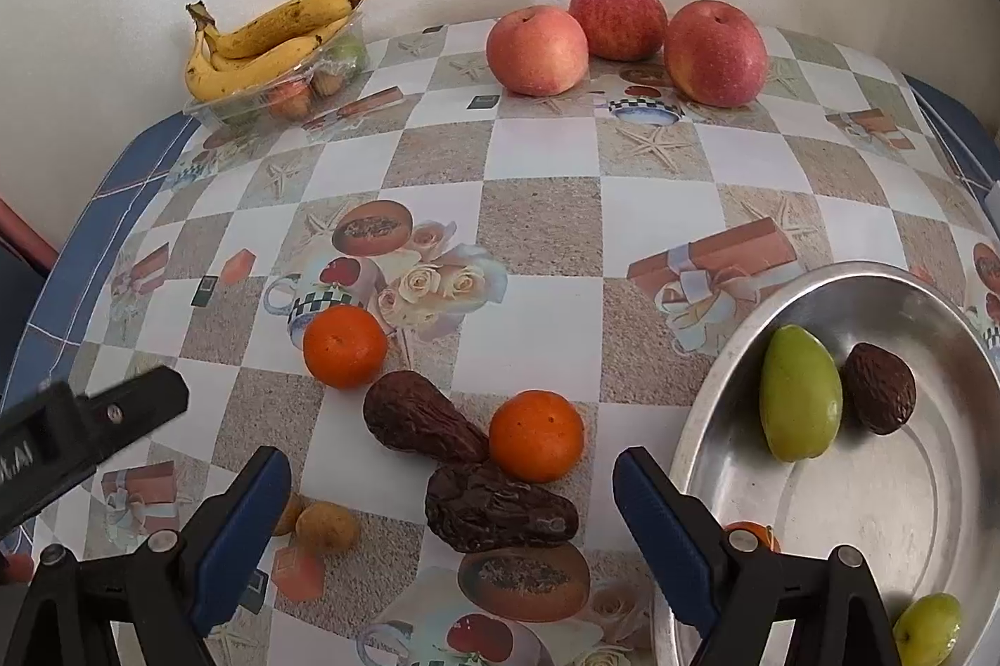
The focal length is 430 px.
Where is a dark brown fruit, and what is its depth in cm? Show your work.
Pixel: (409, 416)
Endpoints: (402, 450), (449, 400)
Span in pixels = sqrt((449 - 402)^2 + (450 - 400)^2) = 69 px
Physical span: about 2.7 cm
Distance from the camera = focal length * physical span / span in pixels = 430 * 2.7 / 69 = 16.8 cm
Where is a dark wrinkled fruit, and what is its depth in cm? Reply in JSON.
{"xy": [476, 508], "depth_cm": 13.3}
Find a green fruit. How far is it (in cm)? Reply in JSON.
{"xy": [800, 384], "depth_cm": 11.7}
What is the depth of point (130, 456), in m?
0.23
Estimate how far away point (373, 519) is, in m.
0.17
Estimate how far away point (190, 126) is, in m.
0.45
